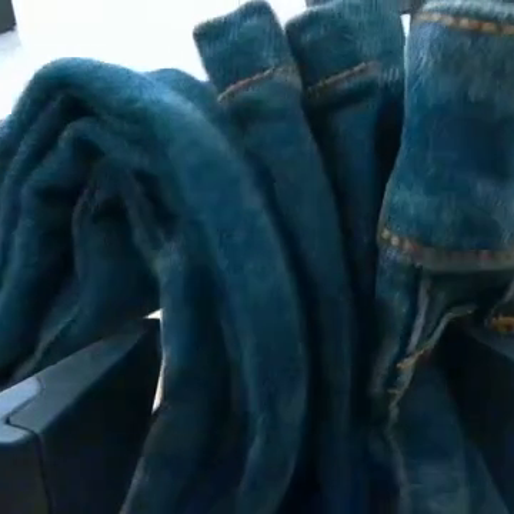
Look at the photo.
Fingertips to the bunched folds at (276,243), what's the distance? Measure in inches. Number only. 1.3
